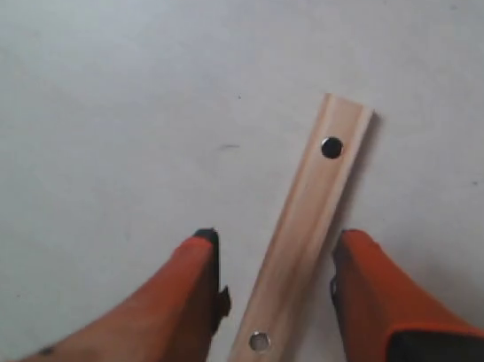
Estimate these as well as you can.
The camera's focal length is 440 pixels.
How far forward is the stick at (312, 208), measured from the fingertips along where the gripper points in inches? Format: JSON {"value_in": 1.1}
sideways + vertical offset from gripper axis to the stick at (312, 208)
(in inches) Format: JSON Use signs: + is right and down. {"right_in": 0.4, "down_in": 0.0}
